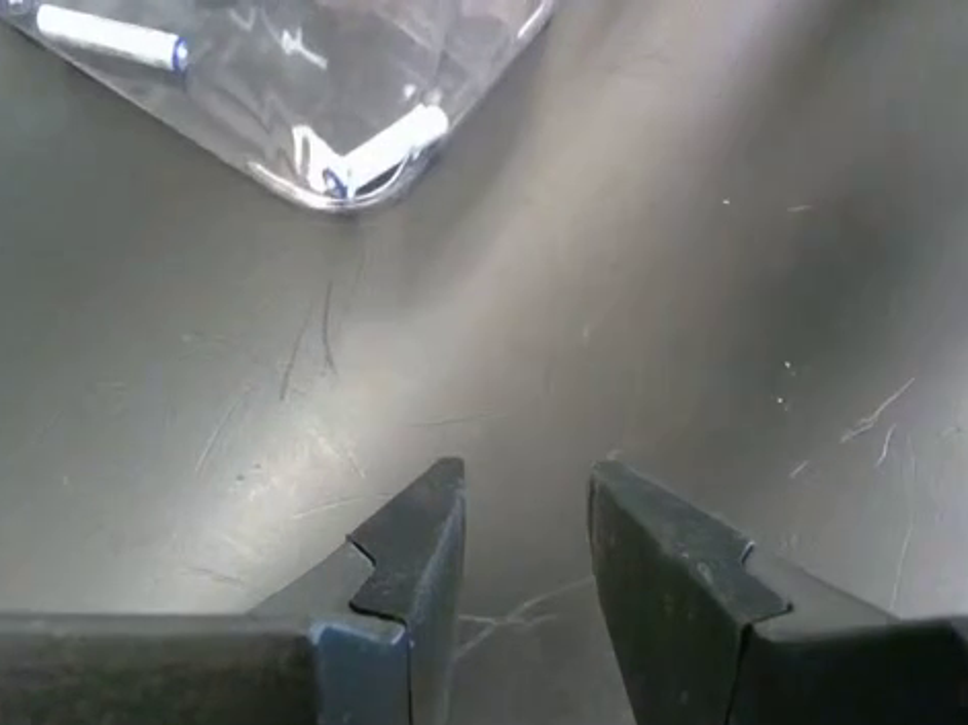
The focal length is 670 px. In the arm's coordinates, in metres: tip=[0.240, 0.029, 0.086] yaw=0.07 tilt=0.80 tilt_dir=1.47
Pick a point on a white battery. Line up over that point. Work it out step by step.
White battery: at (109, 37)
Where the gripper would land: (451, 570)
Offset right in the image ≈ -0.114 m
Offset up in the image ≈ 0.158 m
Image right, in the arm's axes = (cos(yaw), sin(yaw)) = (cos(0.07), sin(0.07)) = (0.998, 0.070)
Image up, in the arm's axes = (-sin(yaw), cos(yaw)) = (-0.070, 0.998)
Move = offset right * image right + offset up * image up = -0.114 * (0.998, 0.070) + 0.158 * (-0.070, 0.998) = (-0.125, 0.150) m
Target = tip + move = (0.240, 0.029) + (-0.125, 0.150) = (0.115, 0.179) m
Distance to move = sqrt((-0.125)^2 + 0.150^2) = 0.195 m
Lined up already (within 0.02 m)? 0.195 >= 0.02, so no
